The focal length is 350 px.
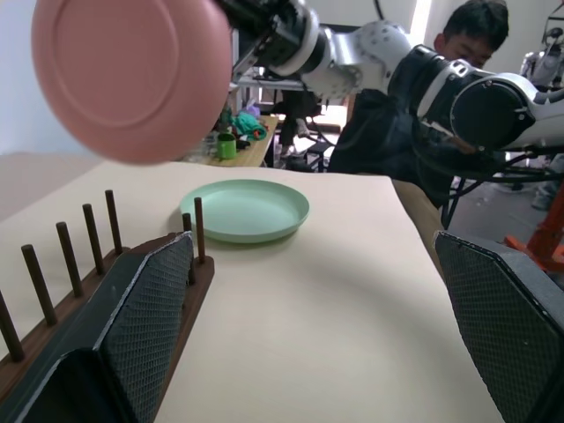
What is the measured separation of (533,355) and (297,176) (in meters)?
0.660

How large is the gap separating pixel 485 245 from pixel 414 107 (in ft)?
1.008

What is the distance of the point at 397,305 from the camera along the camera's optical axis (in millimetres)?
359

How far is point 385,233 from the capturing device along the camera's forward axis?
0.502 meters

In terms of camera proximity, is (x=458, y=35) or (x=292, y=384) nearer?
(x=292, y=384)

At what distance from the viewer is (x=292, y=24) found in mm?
318

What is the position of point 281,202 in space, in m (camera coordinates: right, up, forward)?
(-0.002, 0.019, 0.587)

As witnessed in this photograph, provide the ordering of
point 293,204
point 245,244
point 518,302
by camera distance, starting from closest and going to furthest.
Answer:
point 518,302, point 245,244, point 293,204

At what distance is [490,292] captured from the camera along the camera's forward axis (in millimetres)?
76

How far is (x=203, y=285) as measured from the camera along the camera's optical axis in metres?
0.360

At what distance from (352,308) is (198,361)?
0.158m

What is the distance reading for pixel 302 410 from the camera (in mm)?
251

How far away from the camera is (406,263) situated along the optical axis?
0.434 metres

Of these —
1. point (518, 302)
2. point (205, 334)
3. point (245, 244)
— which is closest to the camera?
point (518, 302)

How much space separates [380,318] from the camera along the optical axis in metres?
0.341

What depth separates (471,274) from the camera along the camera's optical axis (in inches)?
3.31

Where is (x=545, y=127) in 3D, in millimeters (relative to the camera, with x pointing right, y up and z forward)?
(220, 73, 288)

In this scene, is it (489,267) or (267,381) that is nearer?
(489,267)

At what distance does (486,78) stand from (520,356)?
0.299m

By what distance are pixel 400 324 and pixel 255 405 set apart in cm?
16.0

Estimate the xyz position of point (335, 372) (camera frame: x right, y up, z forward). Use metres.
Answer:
(0.043, -0.130, 0.282)

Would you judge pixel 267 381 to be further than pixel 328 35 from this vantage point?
No

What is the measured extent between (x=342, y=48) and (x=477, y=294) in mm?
341
